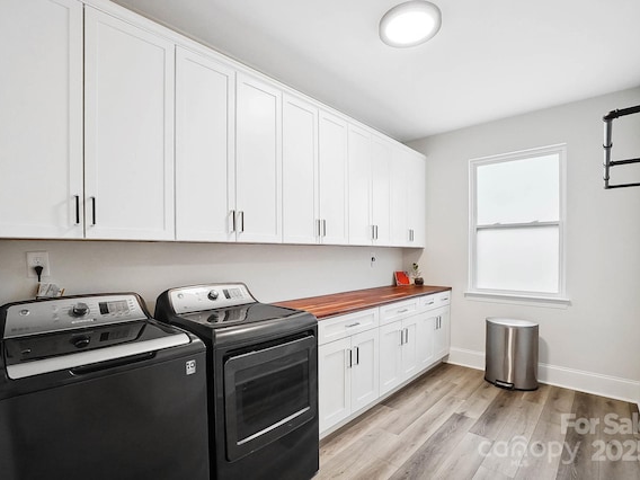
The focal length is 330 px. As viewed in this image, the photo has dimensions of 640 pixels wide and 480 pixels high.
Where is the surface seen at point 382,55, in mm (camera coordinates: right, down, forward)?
(446, -1319, 2362)

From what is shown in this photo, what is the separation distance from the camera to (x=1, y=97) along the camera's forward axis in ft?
4.17

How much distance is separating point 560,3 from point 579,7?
0.14m

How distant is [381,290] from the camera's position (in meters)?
3.63

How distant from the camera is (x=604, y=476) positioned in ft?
6.55

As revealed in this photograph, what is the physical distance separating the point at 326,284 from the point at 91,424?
2239 millimetres

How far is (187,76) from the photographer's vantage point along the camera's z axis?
5.99ft

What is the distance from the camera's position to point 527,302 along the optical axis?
136 inches

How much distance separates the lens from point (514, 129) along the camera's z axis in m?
3.54

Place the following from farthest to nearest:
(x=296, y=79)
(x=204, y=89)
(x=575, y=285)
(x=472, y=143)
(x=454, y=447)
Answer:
1. (x=472, y=143)
2. (x=575, y=285)
3. (x=296, y=79)
4. (x=454, y=447)
5. (x=204, y=89)

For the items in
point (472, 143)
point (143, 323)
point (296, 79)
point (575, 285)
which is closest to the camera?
point (143, 323)

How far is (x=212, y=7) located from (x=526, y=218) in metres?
3.43

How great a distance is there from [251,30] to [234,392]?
211 cm

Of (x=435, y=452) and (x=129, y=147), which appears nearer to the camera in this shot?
(x=129, y=147)

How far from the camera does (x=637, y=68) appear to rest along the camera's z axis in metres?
2.60

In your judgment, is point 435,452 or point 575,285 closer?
point 435,452

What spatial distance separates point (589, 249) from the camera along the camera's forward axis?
123 inches

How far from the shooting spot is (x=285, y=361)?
1.75 metres

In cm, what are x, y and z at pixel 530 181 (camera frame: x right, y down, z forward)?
(221, -61, 350)

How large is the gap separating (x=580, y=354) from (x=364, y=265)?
7.22 feet

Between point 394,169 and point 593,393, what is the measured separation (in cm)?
282

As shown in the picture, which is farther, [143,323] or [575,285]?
[575,285]

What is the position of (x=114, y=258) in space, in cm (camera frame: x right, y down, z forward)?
(-115, 10, 184)
